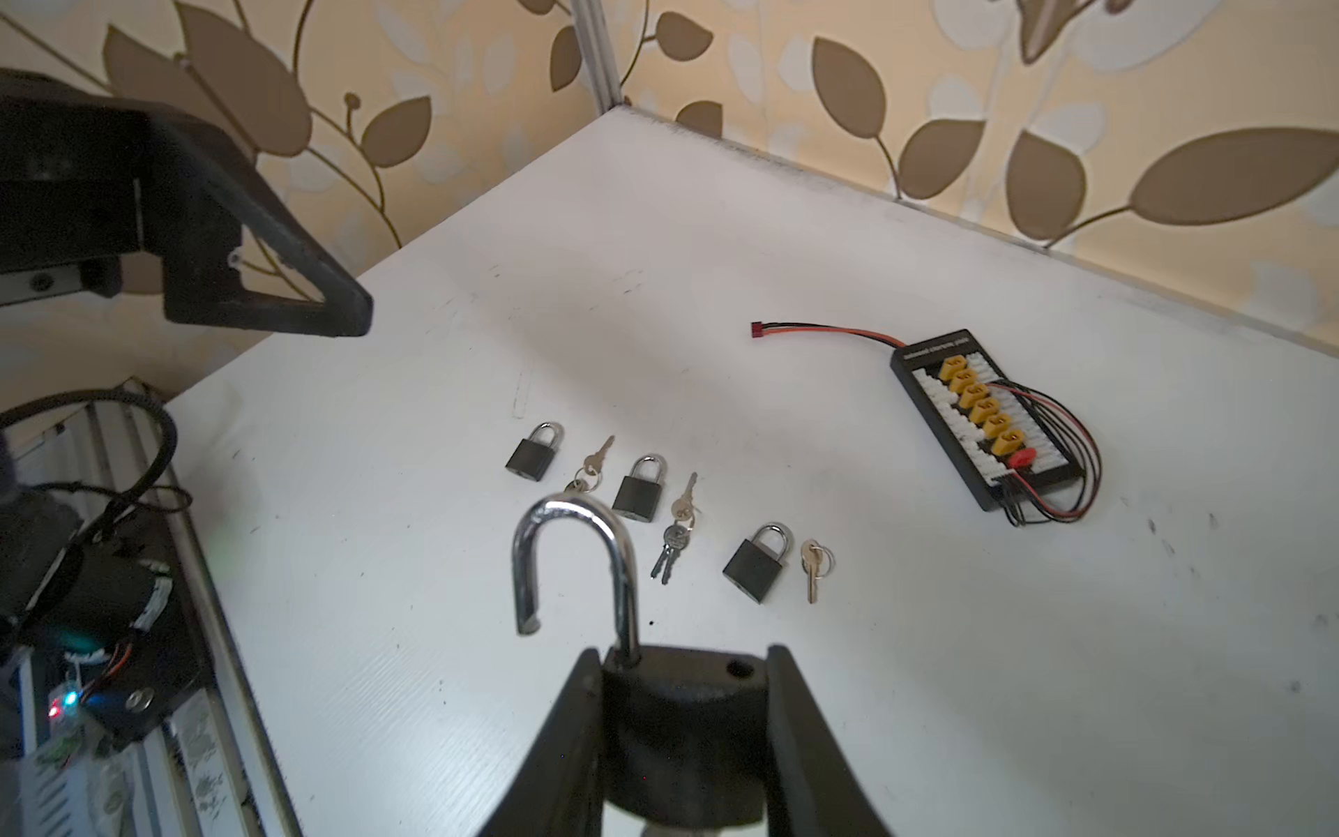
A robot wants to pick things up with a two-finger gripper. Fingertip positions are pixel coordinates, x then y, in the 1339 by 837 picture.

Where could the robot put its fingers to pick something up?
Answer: [[723, 547], [785, 598]]

